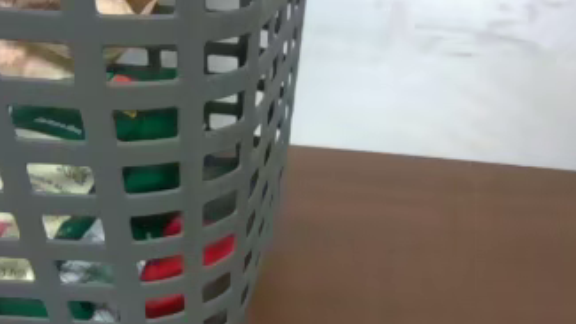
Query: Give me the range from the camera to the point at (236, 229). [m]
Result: 0.272m
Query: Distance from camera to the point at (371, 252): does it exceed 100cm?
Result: no
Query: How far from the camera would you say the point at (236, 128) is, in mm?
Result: 239mm
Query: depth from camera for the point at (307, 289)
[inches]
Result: 15.8in
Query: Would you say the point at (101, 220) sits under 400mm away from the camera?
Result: yes
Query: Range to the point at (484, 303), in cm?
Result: 38.5cm
